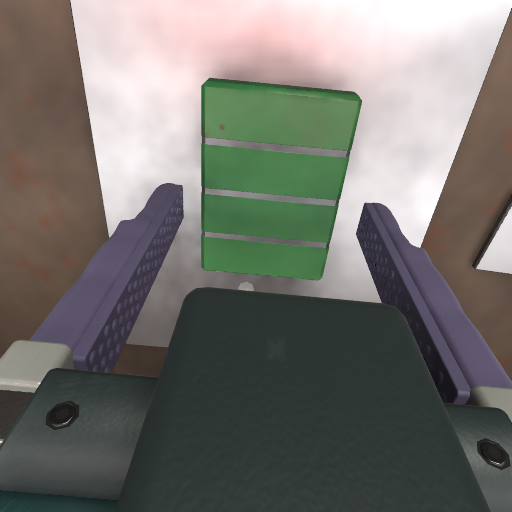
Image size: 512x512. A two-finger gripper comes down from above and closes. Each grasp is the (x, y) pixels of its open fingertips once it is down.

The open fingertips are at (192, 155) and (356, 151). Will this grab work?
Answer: Yes

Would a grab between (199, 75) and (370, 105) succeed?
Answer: No

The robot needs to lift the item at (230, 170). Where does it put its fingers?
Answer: [[189, 172], [351, 187]]

